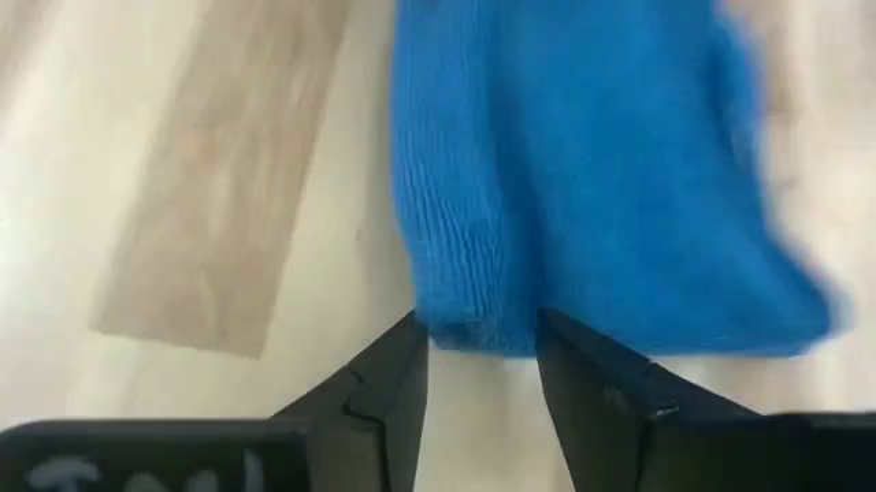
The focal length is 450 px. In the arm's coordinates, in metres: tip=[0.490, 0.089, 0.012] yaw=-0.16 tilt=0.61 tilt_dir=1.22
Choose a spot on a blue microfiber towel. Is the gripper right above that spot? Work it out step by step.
Blue microfiber towel: pixel (576, 186)
Where the gripper would land: (479, 323)
Error right in the image ≈ 0.032 m
Error up in the image ≈ 0.041 m
Image right, in the arm's axes = (cos(yaw), sin(yaw)) = (cos(-0.16), sin(-0.16)) = (0.987, -0.159)
Image up, in the arm's axes = (-sin(yaw), cos(yaw)) = (0.159, 0.987)
Move = error right * image right + error up * image up = 0.032 * (0.987, -0.159) + 0.041 * (0.159, 0.987) = (0.038, 0.035) m
Target = tip + move = (0.490, 0.089) + (0.038, 0.035) = (0.528, 0.124) m
Length of the move = sqrt(0.038^2 + 0.035^2) = 0.052 m
Lined up (within 0.02 m)? 0.052 >= 0.02, so no
